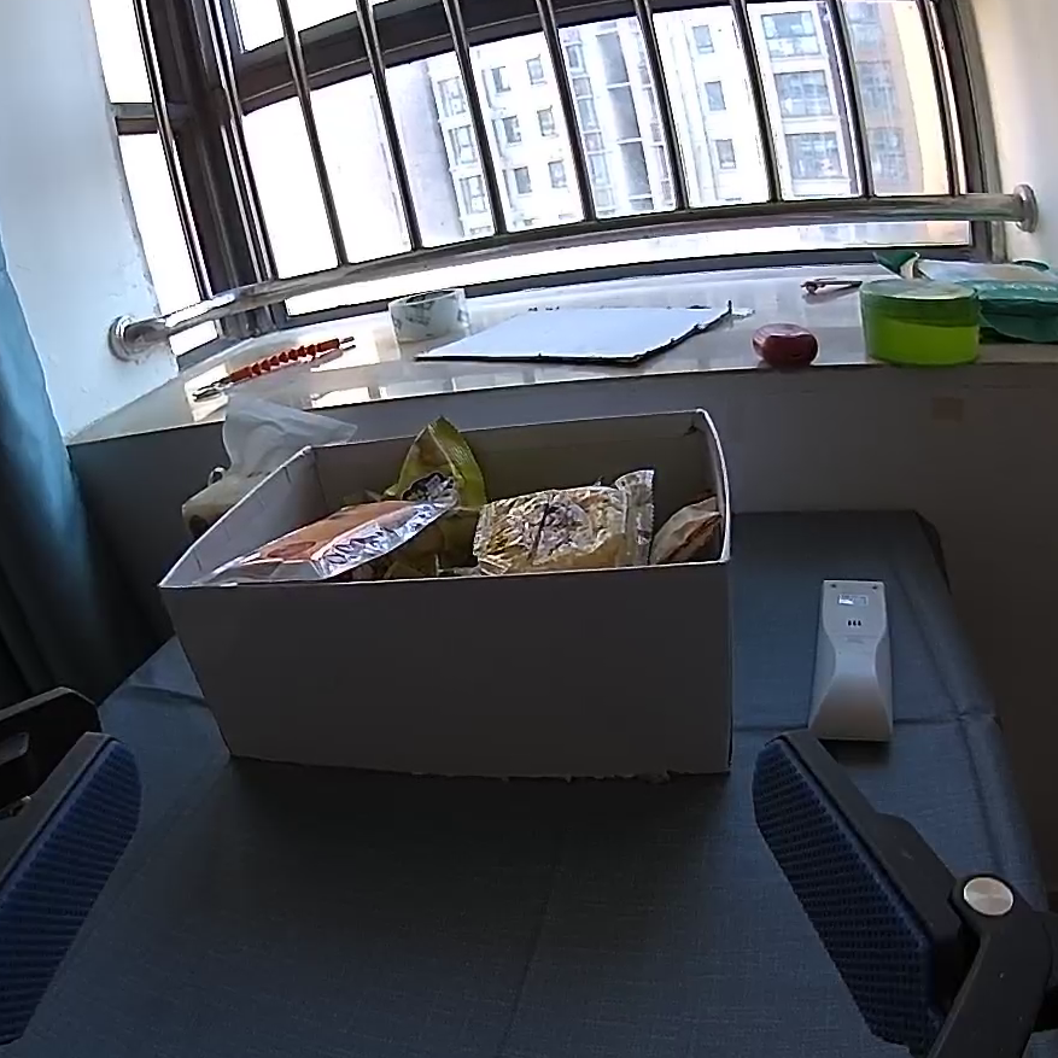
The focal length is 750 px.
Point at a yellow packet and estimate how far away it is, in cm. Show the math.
Location: (562, 526)
Edge pixels: (476, 533), (653, 516)
Span in the image = √((653 − 476)² + (533 − 516)²) = 178 px
Physical span ≈ 9.6 cm
Depth = focal length × physical span ÷ span in the image = 750 × 9.6 ÷ 178 = 40.4 cm
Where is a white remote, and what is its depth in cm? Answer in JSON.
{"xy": [852, 659], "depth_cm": 34.2}
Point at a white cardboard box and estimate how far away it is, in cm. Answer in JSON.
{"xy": [490, 683], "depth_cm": 33.7}
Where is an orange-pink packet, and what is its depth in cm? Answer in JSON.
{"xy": [333, 538], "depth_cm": 38.1}
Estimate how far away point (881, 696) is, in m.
0.315
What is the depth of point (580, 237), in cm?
92.8
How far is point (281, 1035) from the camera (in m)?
0.247
